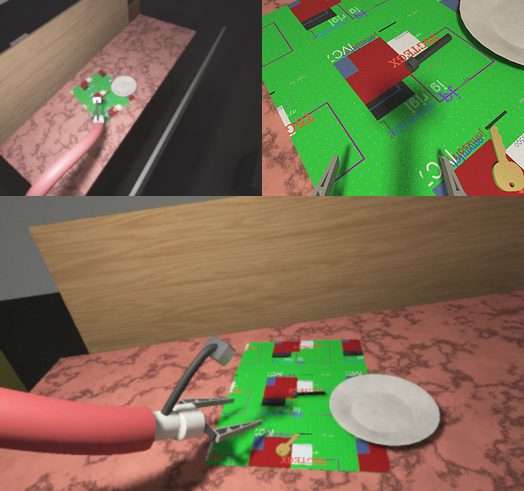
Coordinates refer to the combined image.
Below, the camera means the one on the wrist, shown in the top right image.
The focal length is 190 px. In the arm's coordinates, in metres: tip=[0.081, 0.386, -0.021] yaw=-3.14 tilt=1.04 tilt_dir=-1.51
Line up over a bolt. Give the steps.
Bolt: at (427, 53)
Spot straight below the gripper: (394, 169)
Error right in the image ≈ 0.036 m
Error up in the image ≈ 0.128 m
Image right, in the arm's axes = (cos(yaw), sin(yaw)) = (cos(-3.14), sin(-3.14)) = (-1.000, -0.002)
Image up, in the arm's axes = (-sin(yaw), cos(yaw)) = (0.002, -1.000)
Move = error right · image right + error up · image up = 0.036 · (-1.000, -0.002) + 0.128 · (0.002, -1.000) = (-0.036, -0.128) m
Goal = tip + move = (0.081, 0.386) + (-0.036, -0.128) = (0.045, 0.258) m
Distance to move = √((-0.036)² + (-0.128)²) = 0.133 m
Lined up before moving (within 0.02 m)? 0.133 ≥ 0.02, so no
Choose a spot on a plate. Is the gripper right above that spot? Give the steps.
Plate: at (520, 30)
Spot straight below the gripper: (394, 169)
Error right in the image ≈ 0.155 m
Error up in the image ≈ 0.167 m
Image right, in the arm's axes = (cos(yaw), sin(yaw)) = (cos(-3.14), sin(-3.14)) = (-1.000, -0.002)
Image up, in the arm's axes = (-sin(yaw), cos(yaw)) = (0.002, -1.000)
Move = error right · image right + error up · image up = 0.155 · (-1.000, -0.002) + 0.167 · (0.002, -1.000) = (-0.155, -0.167) m
Goal = tip + move = (0.081, 0.386) + (-0.155, -0.167) = (-0.074, 0.219) m
Distance to move = √((-0.155)² + (-0.167)²) = 0.228 m
Lined up (within 0.02 m)? 0.228 ≥ 0.02, so no
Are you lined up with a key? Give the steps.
Key: at (505, 167)
Spot straight below the gripper: (394, 169)
Error right in the image ≈ 0.095 m
Error up in the image ≈ 0.003 m
Image right, in the arm's axes = (cos(yaw), sin(yaw)) = (cos(-3.14), sin(-3.14)) = (-1.000, -0.002)
Image up, in the arm's axes = (-sin(yaw), cos(yaw)) = (0.002, -1.000)
Move = error right · image right + error up · image up = 0.095 · (-1.000, -0.002) + 0.003 · (0.002, -1.000) = (-0.095, -0.003) m
Goal = tip + move = (0.081, 0.386) + (-0.095, -0.003) = (-0.014, 0.383) m
Distance to move = √((-0.095)² + (-0.003)²) = 0.095 m
Lined up (within 0.02 m)? 0.095 ≥ 0.02, so no
